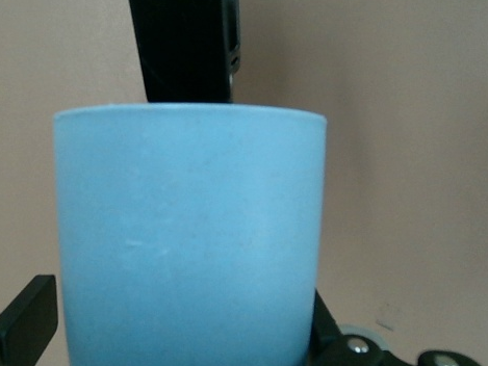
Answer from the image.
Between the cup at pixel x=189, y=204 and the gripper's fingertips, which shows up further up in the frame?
The cup at pixel x=189, y=204.
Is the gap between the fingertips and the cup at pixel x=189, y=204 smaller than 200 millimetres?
Yes.
